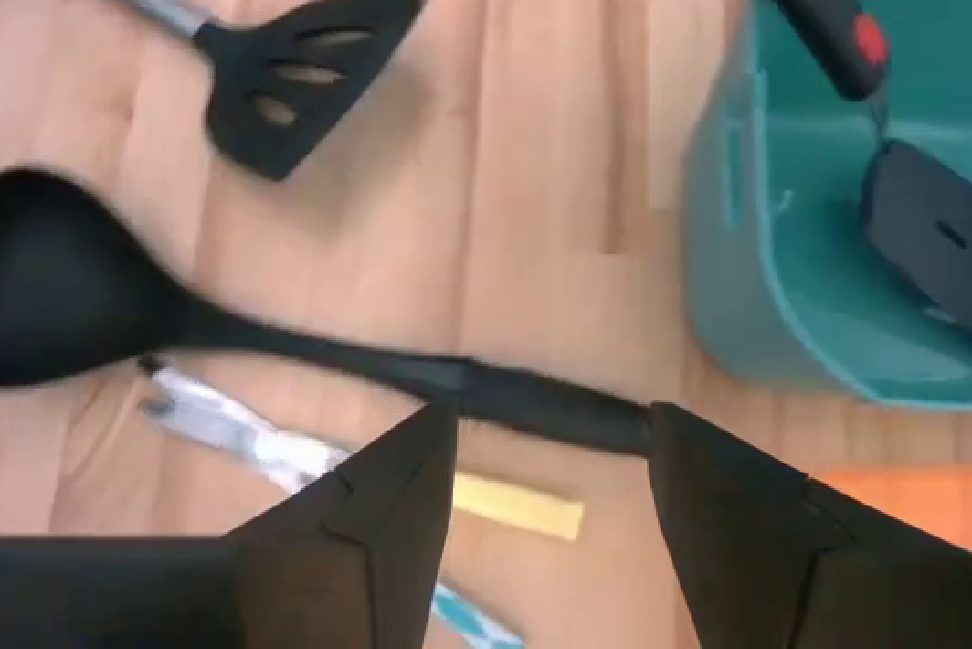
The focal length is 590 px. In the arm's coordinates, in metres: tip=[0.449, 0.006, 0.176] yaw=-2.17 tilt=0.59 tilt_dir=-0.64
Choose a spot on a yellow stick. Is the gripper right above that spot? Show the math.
Yellow stick: at (516, 507)
Where the gripper would land: (517, 448)
Offset right in the image ~ -0.001 m
Offset up in the image ~ -0.027 m
Image right, in the arm's axes = (cos(yaw), sin(yaw)) = (cos(-2.17), sin(-2.17)) = (-0.564, -0.826)
Image up, in the arm's axes = (-sin(yaw), cos(yaw)) = (0.826, -0.564)
Move = offset right * image right + offset up * image up = -0.001 * (-0.564, -0.826) + (-0.027) * (0.826, -0.564) = (-0.022, 0.016) m
Goal = tip + move = (0.449, 0.006) + (-0.022, 0.016) = (0.427, 0.022) m
Length of the move = sqrt((-0.022)**2 + 0.016**2) = 0.027 m
Lined up (within 0.02 m)? 0.027 >= 0.02, so no
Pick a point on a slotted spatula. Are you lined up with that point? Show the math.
Slotted spatula: at (302, 74)
Where the gripper would land: (517, 448)
Offset right in the image ~ -0.109 m
Offset up in the image ~ 0.183 m
Image right, in the arm's axes = (cos(yaw), sin(yaw)) = (cos(-2.17), sin(-2.17)) = (-0.564, -0.826)
Image up, in the arm's axes = (-sin(yaw), cos(yaw)) = (0.826, -0.564)
Move = offset right * image right + offset up * image up = -0.109 * (-0.564, -0.826) + 0.183 * (0.826, -0.564) = (0.213, -0.013) m
Goal = tip + move = (0.449, 0.006) + (0.213, -0.013) = (0.662, -0.007) m
Length of the move = sqrt(0.213**2 + (-0.013)**2) = 0.213 m
Lined up (within 0.02 m)? 0.213 >= 0.02, so no
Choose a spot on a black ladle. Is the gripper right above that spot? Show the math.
Black ladle: at (201, 320)
Where the gripper would land: (517, 448)
Offset right in the image ~ -0.150 m
Offset up in the image ~ 0.059 m
Image right, in the arm's axes = (cos(yaw), sin(yaw)) = (cos(-2.17), sin(-2.17)) = (-0.564, -0.826)
Image up, in the arm's axes = (-sin(yaw), cos(yaw)) = (0.826, -0.564)
Move = offset right * image right + offset up * image up = -0.150 * (-0.564, -0.826) + 0.059 * (0.826, -0.564) = (0.133, 0.091) m
Goal = tip + move = (0.449, 0.006) + (0.133, 0.091) = (0.582, 0.097) m
Length of the move = sqrt(0.133**2 + 0.091**2) = 0.161 m
Lined up (within 0.02 m)? 0.161 >= 0.02, so no
